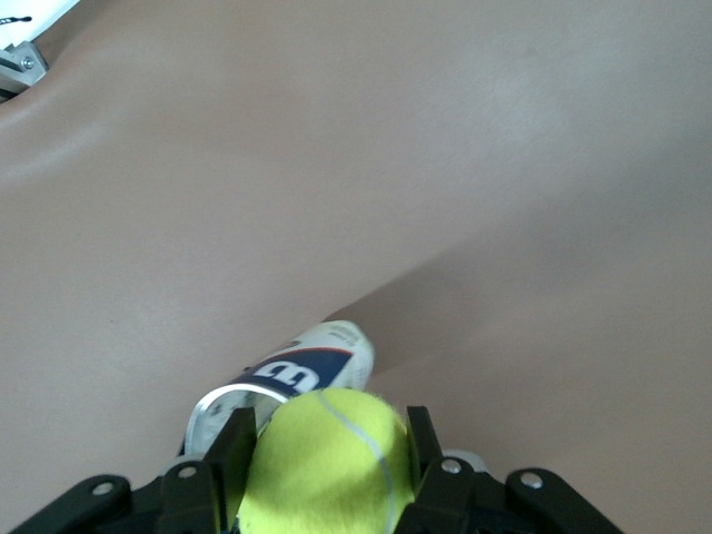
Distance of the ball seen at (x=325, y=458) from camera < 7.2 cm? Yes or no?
no
